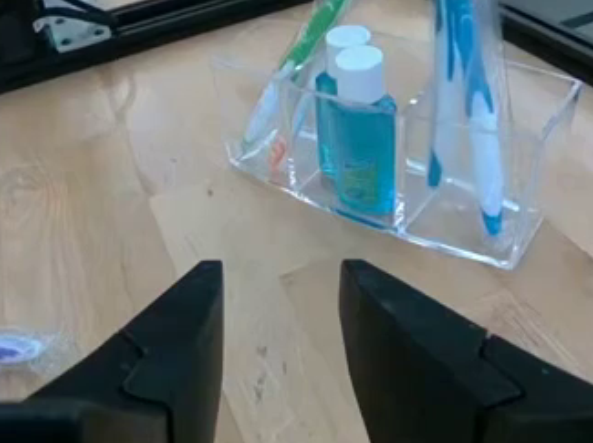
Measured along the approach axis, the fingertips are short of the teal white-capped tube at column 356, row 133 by 18.3 centimeters.
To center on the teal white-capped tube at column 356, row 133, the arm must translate right.
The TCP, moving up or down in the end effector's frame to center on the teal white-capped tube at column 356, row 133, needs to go 2.4 centimeters down.
